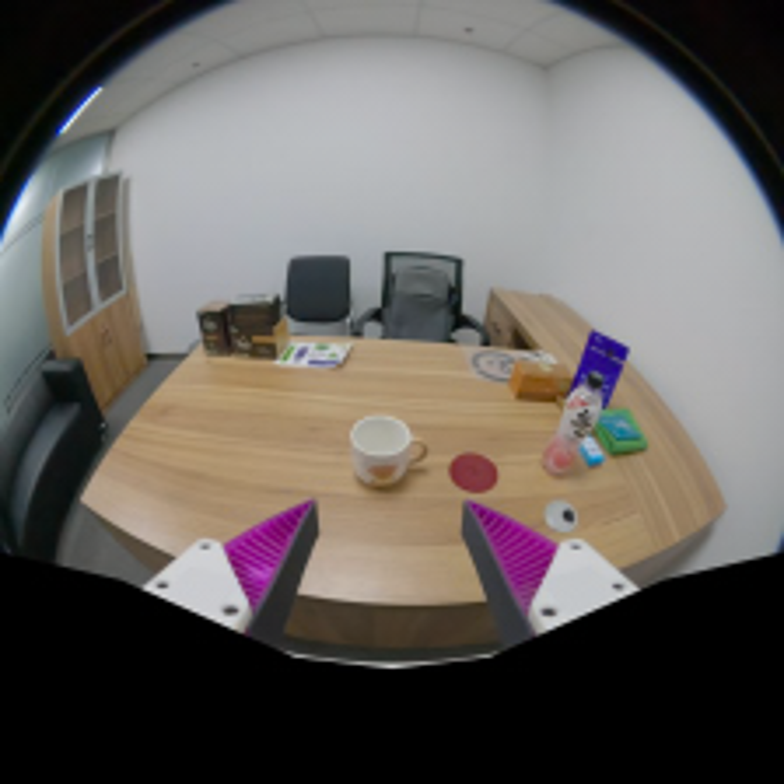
What's the grasp width for the white mug? Use a full sentence.
Edge to edge, the white mug spans 11.1 cm.
Depth of the white mug from the viewer? Use a full sentence.
Measured from the camera, the white mug is 42.9 cm away.
